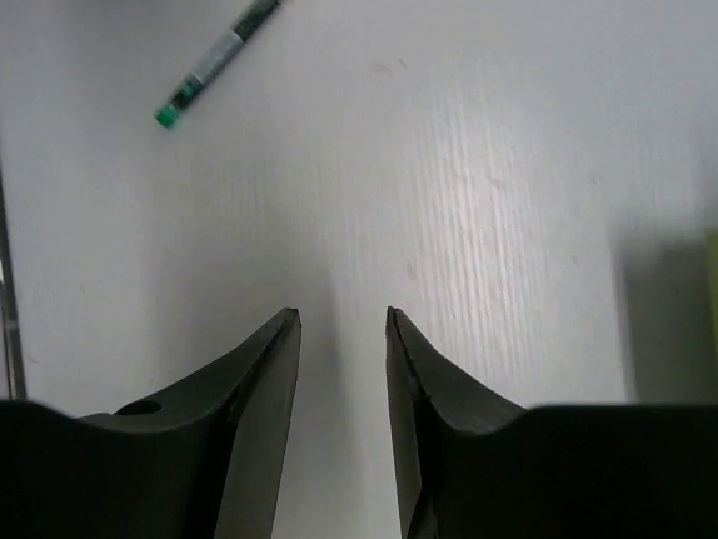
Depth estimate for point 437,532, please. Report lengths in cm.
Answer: About 7 centimeters.
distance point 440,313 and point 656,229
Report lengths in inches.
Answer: About 5 inches.
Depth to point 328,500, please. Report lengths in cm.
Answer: About 25 centimeters.
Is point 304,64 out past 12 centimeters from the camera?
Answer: Yes.
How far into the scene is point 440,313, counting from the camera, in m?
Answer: About 0.25 meters.
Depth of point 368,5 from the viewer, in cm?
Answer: About 25 centimeters.
